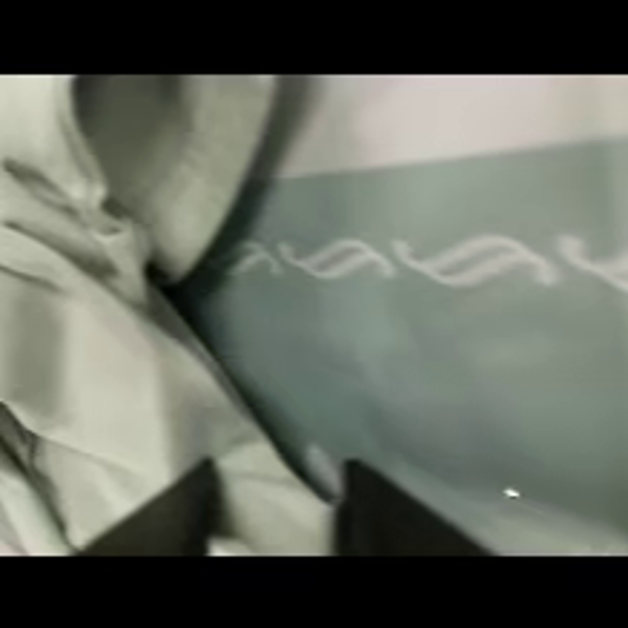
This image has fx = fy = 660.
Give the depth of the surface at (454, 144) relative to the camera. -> 14.0 cm.
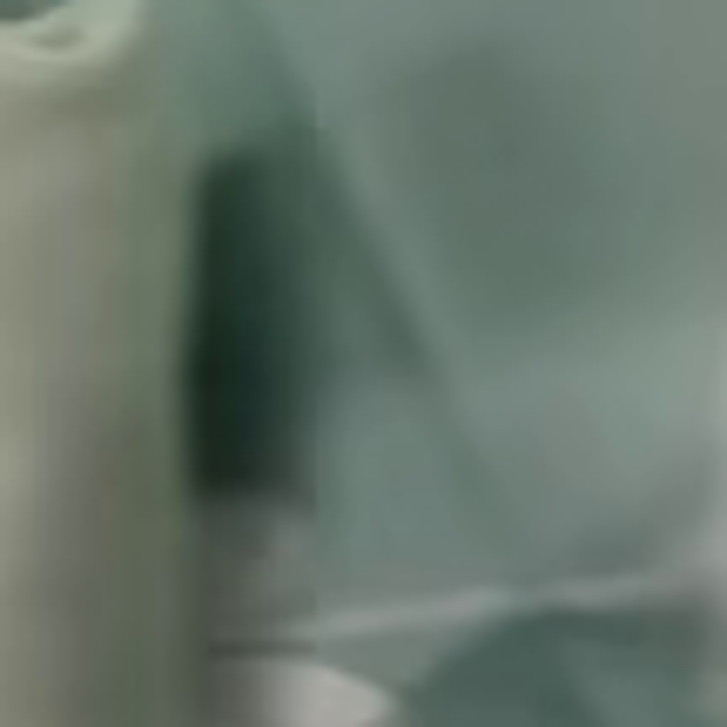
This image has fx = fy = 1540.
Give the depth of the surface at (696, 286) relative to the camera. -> 13.9 cm.
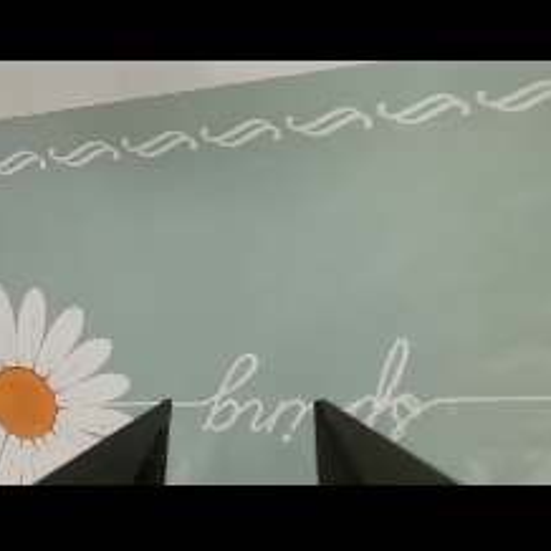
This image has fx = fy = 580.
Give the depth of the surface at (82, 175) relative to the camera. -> 26.7 cm.
